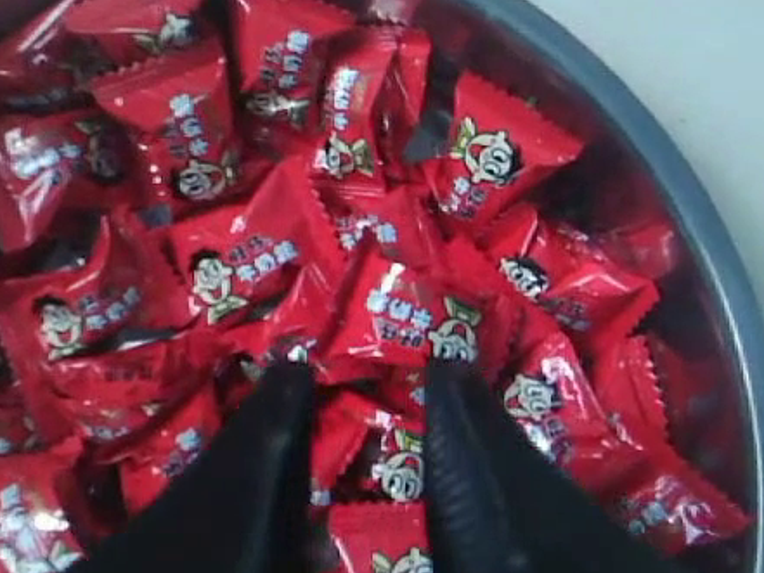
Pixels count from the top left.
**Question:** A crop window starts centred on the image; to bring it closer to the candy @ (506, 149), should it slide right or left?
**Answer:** Right.

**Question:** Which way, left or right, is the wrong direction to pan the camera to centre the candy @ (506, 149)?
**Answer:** Left.

